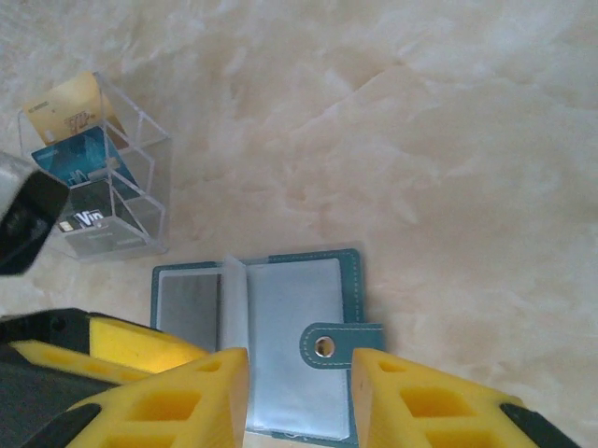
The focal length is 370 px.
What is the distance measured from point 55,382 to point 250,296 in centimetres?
13.1

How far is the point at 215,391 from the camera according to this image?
0.068m

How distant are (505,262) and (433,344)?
52 mm

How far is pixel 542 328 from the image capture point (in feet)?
0.529

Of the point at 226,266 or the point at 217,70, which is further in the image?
the point at 217,70

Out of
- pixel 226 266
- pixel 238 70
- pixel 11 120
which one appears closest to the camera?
pixel 226 266

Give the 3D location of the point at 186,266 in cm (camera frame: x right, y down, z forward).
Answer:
(-7.8, 2.7, 25.5)

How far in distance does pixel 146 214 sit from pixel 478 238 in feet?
0.740

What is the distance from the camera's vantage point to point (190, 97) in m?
0.292

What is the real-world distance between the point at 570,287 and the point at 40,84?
20.49 inches

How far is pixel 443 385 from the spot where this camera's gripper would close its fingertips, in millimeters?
36

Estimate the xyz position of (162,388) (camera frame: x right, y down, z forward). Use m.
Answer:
(-0.026, 0.031, 0.070)

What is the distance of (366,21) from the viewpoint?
228 mm

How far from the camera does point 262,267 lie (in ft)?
0.736

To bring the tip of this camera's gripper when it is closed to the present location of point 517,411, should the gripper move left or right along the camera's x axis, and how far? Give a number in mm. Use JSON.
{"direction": "right", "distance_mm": 36}

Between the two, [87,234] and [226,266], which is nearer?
[226,266]

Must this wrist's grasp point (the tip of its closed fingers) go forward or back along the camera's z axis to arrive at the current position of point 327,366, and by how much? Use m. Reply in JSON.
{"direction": "forward", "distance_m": 0.087}

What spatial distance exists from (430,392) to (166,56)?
13.17 inches

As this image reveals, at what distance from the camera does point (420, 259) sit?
190mm

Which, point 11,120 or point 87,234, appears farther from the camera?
point 11,120

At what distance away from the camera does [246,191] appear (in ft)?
0.821

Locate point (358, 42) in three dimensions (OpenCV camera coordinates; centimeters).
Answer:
(3.7, -11.6, 22.9)

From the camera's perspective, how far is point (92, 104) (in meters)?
0.257

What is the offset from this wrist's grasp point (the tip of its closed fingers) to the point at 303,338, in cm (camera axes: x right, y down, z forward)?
(0.1, 1.9, 8.9)

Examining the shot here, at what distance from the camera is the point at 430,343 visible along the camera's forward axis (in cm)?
18.1

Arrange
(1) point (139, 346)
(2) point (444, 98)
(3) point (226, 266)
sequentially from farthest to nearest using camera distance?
(3) point (226, 266)
(2) point (444, 98)
(1) point (139, 346)

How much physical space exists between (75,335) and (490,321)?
0.641 ft
